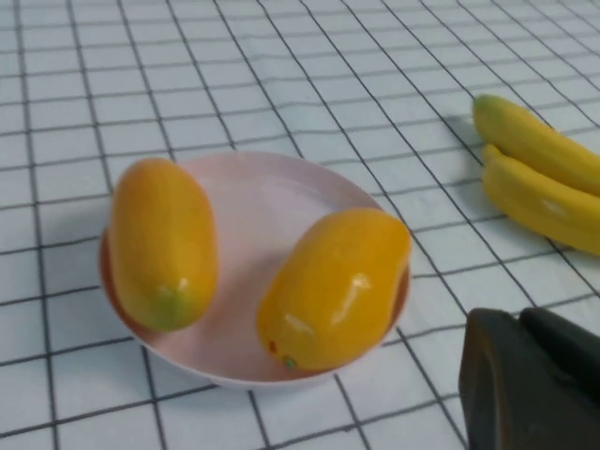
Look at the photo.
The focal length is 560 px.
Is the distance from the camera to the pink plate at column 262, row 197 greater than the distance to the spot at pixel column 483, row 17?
no
